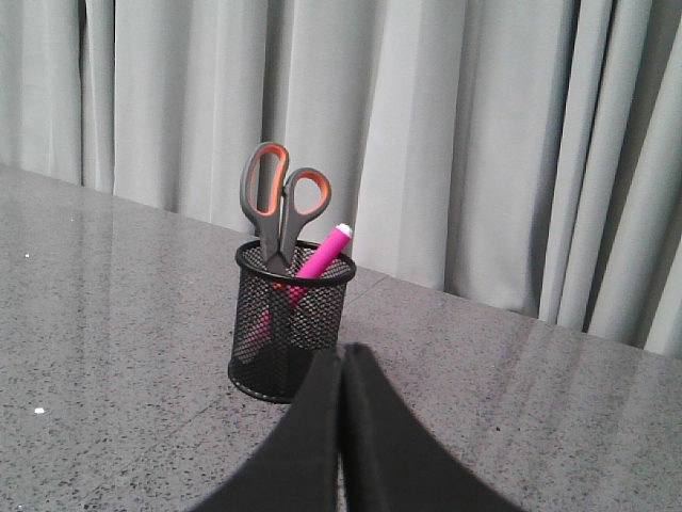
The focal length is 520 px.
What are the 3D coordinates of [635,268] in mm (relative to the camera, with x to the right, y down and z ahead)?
(321, 26, 581)

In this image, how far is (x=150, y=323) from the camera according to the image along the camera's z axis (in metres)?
0.452

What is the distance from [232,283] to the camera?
1.861 ft

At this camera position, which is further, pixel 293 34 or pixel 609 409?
pixel 293 34

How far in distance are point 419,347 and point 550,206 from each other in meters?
0.260

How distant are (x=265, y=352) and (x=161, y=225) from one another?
1.389 ft

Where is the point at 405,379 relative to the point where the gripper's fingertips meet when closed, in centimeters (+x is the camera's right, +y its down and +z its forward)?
(4.9, 7.9, 31.5)

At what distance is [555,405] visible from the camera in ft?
1.401

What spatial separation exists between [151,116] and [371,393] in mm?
788

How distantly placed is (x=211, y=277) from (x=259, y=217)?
0.191 meters

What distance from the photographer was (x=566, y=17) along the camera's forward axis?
0.567 metres

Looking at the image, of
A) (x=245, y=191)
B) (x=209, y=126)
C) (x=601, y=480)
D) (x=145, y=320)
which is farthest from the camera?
(x=209, y=126)

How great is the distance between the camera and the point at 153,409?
344mm

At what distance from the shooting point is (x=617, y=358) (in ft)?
1.751

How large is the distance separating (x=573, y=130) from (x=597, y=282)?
177 mm

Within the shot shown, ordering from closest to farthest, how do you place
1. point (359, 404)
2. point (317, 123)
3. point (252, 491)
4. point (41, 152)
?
point (252, 491) < point (359, 404) < point (317, 123) < point (41, 152)

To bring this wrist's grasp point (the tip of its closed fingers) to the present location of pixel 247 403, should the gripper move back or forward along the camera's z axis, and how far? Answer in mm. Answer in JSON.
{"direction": "forward", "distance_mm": 249}

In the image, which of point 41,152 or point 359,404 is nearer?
point 359,404

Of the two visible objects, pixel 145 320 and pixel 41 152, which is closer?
pixel 145 320

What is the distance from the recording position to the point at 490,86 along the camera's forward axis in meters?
0.622

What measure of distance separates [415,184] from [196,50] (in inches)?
15.77

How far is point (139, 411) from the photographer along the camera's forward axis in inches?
13.40

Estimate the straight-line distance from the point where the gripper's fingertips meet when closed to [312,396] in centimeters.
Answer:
2.9

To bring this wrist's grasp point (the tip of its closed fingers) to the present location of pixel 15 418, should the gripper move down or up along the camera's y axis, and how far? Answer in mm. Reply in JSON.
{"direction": "down", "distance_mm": 72}

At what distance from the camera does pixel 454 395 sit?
1.373 ft

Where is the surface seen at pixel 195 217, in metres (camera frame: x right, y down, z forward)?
(-0.237, -0.044, 0.828)

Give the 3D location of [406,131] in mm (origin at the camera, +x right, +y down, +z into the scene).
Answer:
(74, -136, 626)
